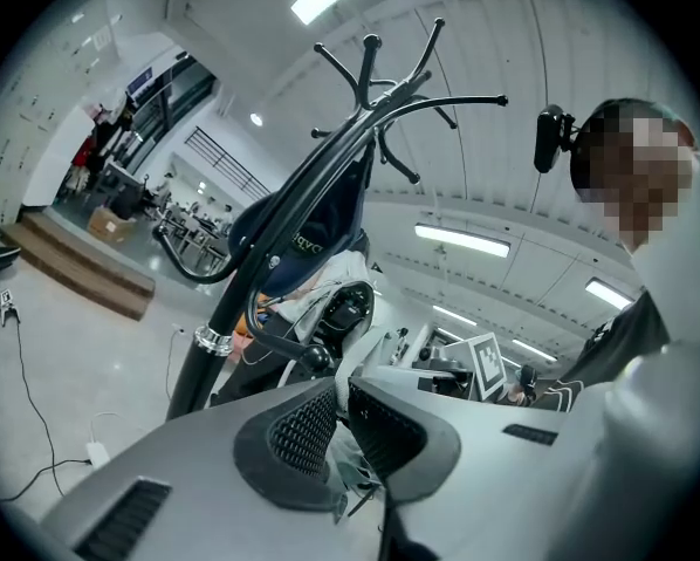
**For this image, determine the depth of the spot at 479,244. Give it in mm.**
1725 millimeters

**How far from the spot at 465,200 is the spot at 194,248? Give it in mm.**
4466 millimeters

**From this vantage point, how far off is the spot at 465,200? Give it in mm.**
1740 millimeters

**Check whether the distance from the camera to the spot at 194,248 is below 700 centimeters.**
yes

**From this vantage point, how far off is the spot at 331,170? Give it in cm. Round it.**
21 centimeters

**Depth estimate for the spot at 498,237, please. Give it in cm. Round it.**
181 centimeters

